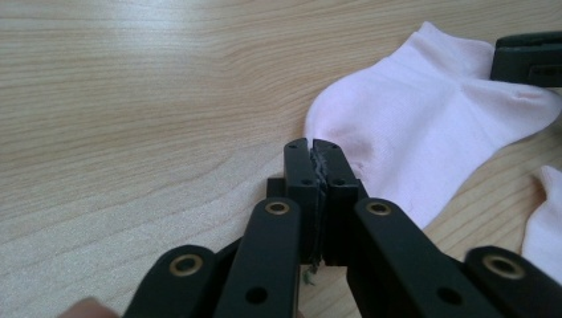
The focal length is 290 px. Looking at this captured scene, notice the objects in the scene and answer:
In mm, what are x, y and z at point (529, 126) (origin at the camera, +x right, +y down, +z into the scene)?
(149, -20, 171)

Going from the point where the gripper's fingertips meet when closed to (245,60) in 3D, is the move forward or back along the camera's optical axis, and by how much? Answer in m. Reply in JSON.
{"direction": "forward", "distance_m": 0.021}

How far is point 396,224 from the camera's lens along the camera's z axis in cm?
6.4

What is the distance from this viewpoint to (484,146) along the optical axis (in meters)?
0.156

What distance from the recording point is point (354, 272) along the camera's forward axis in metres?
0.073

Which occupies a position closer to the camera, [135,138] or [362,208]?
[362,208]

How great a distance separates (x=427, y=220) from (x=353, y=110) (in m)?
0.052

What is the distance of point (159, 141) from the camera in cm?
10.4

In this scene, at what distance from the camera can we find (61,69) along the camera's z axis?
10.4 cm

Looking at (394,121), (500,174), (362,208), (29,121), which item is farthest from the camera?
(500,174)

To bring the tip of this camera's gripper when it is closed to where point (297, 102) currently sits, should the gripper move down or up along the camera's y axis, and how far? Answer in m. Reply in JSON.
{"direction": "up", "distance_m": 0.033}

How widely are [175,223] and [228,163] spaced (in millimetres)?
28

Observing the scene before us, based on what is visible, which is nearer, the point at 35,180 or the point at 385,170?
the point at 35,180

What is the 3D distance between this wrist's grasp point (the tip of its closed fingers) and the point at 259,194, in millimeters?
20

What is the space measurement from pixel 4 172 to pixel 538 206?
231 millimetres

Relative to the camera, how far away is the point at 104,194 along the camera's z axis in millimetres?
90

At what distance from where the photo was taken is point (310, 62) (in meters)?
0.148

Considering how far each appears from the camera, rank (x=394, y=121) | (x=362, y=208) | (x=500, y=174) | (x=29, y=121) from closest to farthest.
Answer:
(x=362, y=208), (x=29, y=121), (x=394, y=121), (x=500, y=174)

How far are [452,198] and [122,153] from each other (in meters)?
0.138

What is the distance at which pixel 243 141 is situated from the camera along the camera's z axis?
0.114m

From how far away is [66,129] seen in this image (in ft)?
0.313

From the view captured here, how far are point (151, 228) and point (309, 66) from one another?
0.343 feet

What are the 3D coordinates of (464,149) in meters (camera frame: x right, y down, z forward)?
(0.094, -0.005, 0.146)

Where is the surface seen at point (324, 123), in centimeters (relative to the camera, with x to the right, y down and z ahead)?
(1.7, -1.4, 11.2)

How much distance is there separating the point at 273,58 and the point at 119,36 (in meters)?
0.067

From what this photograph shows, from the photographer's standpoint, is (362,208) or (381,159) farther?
(381,159)

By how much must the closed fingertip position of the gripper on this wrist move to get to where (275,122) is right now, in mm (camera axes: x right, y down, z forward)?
(-12, -23, 10)
